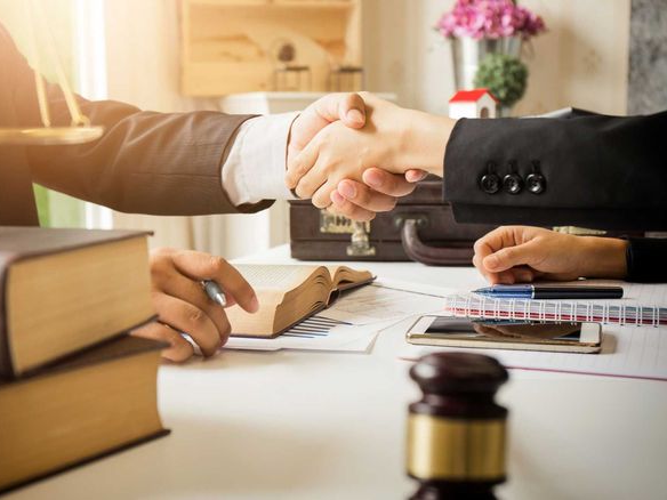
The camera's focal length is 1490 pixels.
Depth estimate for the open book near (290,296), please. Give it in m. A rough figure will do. Somewhere near 1.2 m.
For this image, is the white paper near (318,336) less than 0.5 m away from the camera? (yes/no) No.
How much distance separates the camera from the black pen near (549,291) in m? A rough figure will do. 1.3 m, roughly.
